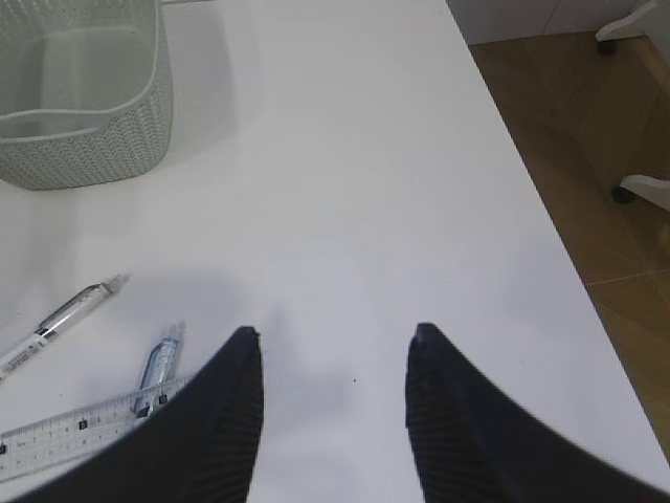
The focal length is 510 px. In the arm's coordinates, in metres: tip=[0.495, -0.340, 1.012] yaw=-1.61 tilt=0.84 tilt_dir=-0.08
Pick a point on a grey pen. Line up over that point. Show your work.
Grey pen: pixel (94, 293)
Where the gripper would land: (309, 414)
Error right in the picture ≈ -0.148 m
Error up in the picture ≈ 0.080 m
Picture right, in the arm's axes = (cos(yaw), sin(yaw)) = (cos(-1.61), sin(-1.61)) = (-0.039, -0.999)
Picture up, in the arm's axes = (-sin(yaw), cos(yaw)) = (0.999, -0.039)
Move = error right × picture right + error up × picture up = -0.148 × (-0.039, -0.999) + 0.080 × (0.999, -0.039) = (0.086, 0.145) m
Goal = tip + move = (0.495, -0.340) + (0.086, 0.145) = (0.581, -0.195) m
Distance to move = √(0.086² + 0.145²) = 0.169 m
Lined up to begin with (within 0.02 m)? 0.169 ≥ 0.02, so no
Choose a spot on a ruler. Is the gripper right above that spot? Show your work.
Ruler: pixel (68, 437)
Where the gripper would land: (309, 414)
Error right in the picture ≈ -0.147 m
Error up in the picture ≈ -0.012 m
Picture right, in the arm's axes = (cos(yaw), sin(yaw)) = (cos(-1.61), sin(-1.61)) = (-0.039, -0.999)
Picture up, in the arm's axes = (-sin(yaw), cos(yaw)) = (0.999, -0.039)
Move = error right × picture right + error up × picture up = -0.147 × (-0.039, -0.999) + (-0.012) × (0.999, -0.039) = (-0.006, 0.147) m
Goal = tip + move = (0.495, -0.340) + (-0.006, 0.147) = (0.489, -0.193) m
Distance to move = √((-0.006)² + 0.147²) = 0.147 m
Lined up (within 0.02 m)? 0.147 ≥ 0.02, so no
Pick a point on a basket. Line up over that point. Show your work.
Basket: pixel (87, 78)
Where the gripper would land: (309, 414)
Error right in the picture ≈ -0.196 m
Error up in the picture ≈ 0.287 m
Picture right, in the arm's axes = (cos(yaw), sin(yaw)) = (cos(-1.61), sin(-1.61)) = (-0.039, -0.999)
Picture up, in the arm's axes = (-sin(yaw), cos(yaw)) = (0.999, -0.039)
Move = error right × picture right + error up × picture up = -0.196 × (-0.039, -0.999) + 0.287 × (0.999, -0.039) = (0.294, 0.185) m
Goal = tip + move = (0.495, -0.340) + (0.294, 0.185) = (0.789, -0.155) m
Distance to move = √(0.294² + 0.185²) = 0.347 m
Lined up to begin with (within 0.02 m)? 0.347 ≥ 0.02, so no
